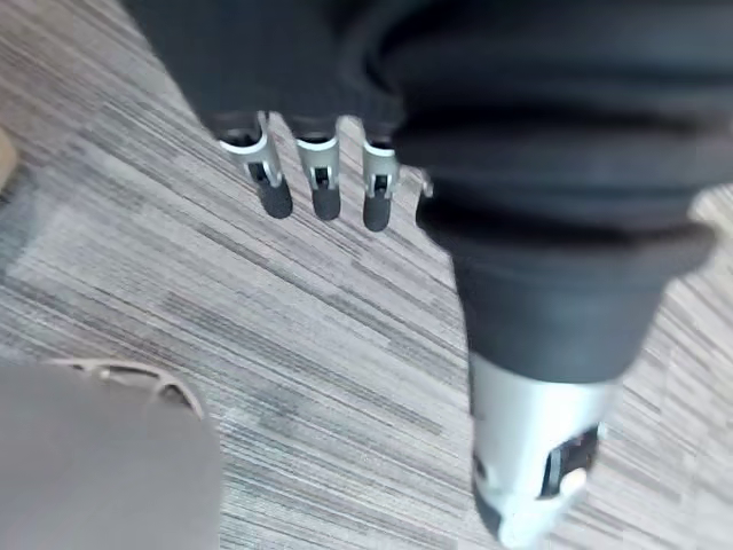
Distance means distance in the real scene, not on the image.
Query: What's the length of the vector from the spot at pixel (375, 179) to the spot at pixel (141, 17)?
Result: Roughly 4.4 inches
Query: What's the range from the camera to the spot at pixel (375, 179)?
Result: Roughly 6.8 inches
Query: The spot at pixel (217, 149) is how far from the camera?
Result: Roughly 21.1 inches
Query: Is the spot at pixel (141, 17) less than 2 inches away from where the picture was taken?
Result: No
